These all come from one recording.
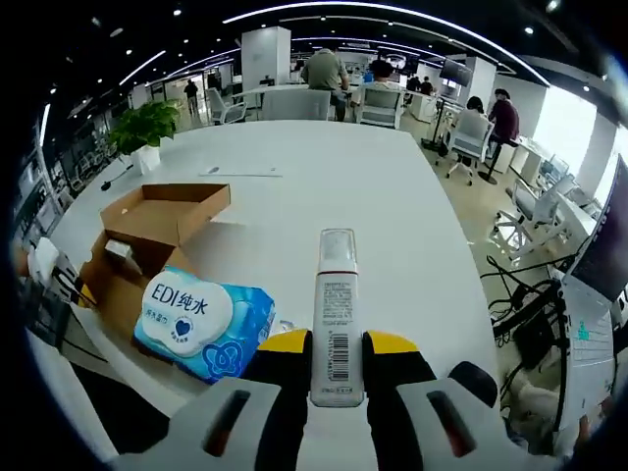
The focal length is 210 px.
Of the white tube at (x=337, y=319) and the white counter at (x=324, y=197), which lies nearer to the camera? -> white tube
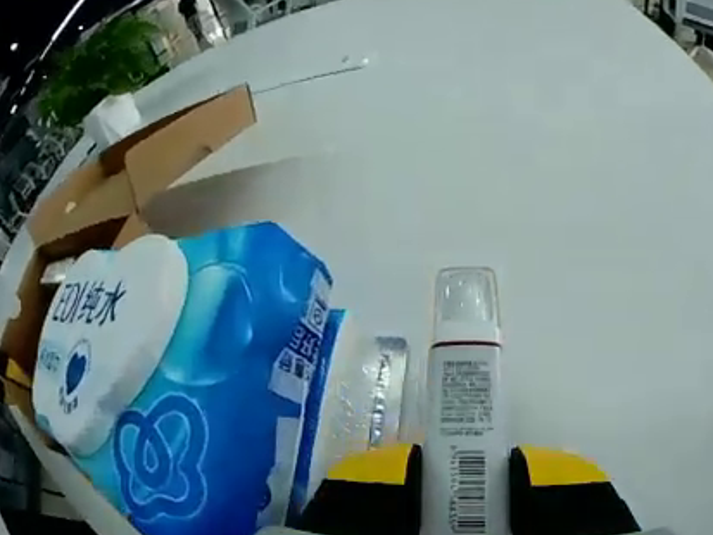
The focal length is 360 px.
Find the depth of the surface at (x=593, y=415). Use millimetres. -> 134
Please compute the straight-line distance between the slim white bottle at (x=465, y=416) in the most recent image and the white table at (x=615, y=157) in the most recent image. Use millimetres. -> 237
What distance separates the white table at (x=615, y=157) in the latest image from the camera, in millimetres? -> 215
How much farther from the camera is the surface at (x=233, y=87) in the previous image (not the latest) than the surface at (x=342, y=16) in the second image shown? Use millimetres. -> 3331
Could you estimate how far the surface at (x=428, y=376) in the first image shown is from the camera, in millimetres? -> 61
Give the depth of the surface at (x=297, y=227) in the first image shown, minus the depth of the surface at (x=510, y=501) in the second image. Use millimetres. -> 314
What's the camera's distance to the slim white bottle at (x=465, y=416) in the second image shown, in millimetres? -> 97
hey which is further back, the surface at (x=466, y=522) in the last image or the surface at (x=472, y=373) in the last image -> surface at (x=472, y=373) in the last image
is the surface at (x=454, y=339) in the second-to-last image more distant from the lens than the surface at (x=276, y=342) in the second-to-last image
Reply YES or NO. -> YES
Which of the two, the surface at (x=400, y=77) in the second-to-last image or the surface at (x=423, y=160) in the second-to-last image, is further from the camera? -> surface at (x=400, y=77) in the second-to-last image
